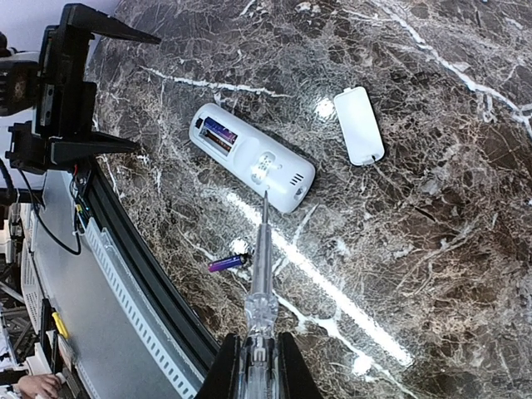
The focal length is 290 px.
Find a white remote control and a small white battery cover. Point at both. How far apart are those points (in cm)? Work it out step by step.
White remote control: at (268, 168), depth ≈ 22.5 cm
Small white battery cover: at (362, 139), depth ≈ 19.9 cm
Offset in the image plane ≈ 7.2 cm
Depth offset = 22.5 - 19.9 = 2.6 cm
Straight-line distance = sqrt(offset in the image plane^2 + depth offset^2) = sqrt(7.2^2 + 2.6^2) = 7.7 cm
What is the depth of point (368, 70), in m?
0.199
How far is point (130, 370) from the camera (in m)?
0.376
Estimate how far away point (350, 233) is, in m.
0.207
